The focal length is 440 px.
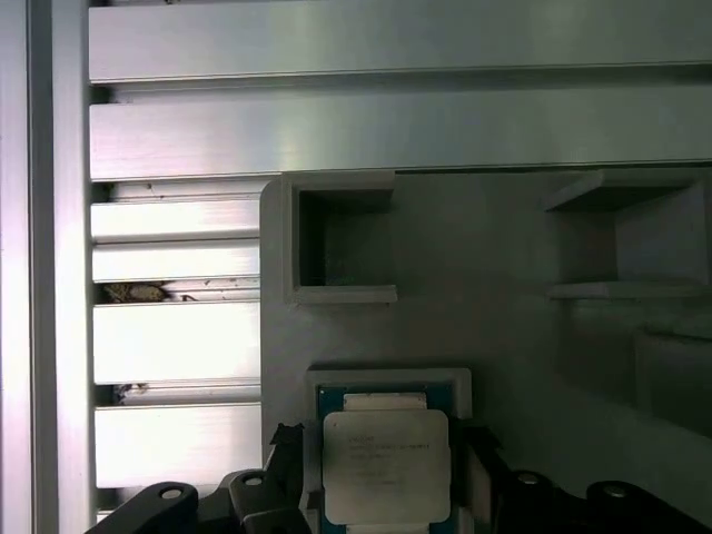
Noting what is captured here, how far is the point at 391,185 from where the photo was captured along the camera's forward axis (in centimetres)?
12.8

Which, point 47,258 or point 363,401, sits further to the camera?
point 47,258

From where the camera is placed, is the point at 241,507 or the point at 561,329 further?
the point at 561,329

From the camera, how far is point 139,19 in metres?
0.174

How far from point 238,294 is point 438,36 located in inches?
5.11

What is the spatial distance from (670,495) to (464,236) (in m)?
0.124

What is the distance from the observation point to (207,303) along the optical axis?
0.558ft

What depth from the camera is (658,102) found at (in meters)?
0.174

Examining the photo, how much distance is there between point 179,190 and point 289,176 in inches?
2.73

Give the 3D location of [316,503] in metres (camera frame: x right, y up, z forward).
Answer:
(-0.013, -0.078, 0.148)

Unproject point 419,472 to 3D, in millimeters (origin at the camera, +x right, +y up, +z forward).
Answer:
(22, -67, 147)

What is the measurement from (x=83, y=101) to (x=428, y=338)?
0.541ft

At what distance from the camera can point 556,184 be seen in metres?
0.167

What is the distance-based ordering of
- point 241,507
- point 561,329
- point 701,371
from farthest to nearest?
point 561,329 → point 701,371 → point 241,507

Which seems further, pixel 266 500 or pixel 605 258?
pixel 605 258

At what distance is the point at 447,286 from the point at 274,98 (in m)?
0.100

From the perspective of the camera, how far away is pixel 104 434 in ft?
0.553

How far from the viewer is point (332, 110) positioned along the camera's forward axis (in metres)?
0.173

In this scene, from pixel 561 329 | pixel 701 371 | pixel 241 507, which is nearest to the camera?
pixel 241 507

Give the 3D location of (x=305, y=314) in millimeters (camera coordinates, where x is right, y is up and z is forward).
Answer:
(-19, -16, 164)

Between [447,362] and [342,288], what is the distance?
0.060 meters

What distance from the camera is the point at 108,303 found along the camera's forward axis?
0.570 ft

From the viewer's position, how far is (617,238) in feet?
0.539
